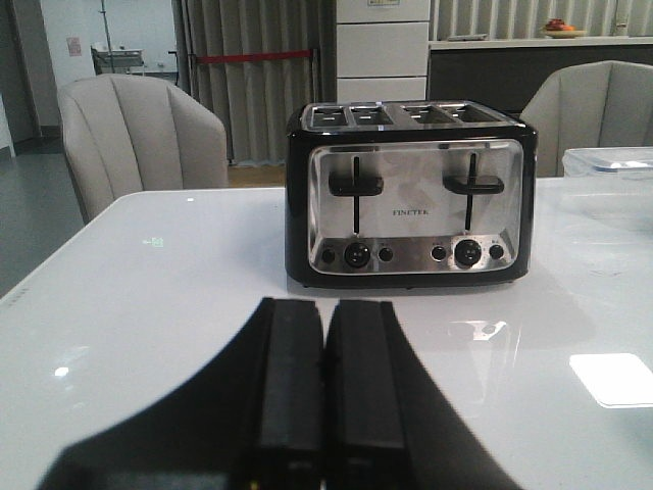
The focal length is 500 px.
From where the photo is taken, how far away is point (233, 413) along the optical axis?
2.94 inches

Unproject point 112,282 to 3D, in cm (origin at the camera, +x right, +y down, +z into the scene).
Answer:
(-24.6, 6.9, 57.7)

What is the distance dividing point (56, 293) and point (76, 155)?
90.8 centimetres

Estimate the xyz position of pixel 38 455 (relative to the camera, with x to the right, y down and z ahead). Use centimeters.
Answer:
(-19.3, 15.6, 33.6)

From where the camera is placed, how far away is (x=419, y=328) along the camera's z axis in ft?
1.553

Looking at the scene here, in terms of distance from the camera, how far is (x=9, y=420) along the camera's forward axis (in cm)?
36.9

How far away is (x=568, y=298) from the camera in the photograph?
0.522 meters

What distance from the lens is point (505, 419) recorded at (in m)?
0.360

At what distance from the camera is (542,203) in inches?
31.98

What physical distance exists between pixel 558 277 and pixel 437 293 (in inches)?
5.76

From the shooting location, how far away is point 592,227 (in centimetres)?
70.8

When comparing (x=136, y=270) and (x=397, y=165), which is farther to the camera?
(x=136, y=270)

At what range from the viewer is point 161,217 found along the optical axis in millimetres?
779

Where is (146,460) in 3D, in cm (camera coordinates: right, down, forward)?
(-2.2, 2.9, 6.2)

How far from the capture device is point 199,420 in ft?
0.237

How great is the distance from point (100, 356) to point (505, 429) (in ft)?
1.101

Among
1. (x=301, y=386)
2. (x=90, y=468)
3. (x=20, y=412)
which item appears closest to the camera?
(x=90, y=468)

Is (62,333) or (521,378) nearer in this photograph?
(521,378)

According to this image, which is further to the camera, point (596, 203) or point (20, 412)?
point (596, 203)

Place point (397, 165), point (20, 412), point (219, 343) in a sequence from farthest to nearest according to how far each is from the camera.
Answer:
point (397, 165) → point (219, 343) → point (20, 412)

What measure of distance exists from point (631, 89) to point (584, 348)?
1447mm

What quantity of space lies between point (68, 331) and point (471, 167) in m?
0.419

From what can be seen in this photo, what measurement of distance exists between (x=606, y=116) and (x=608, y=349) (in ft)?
4.724
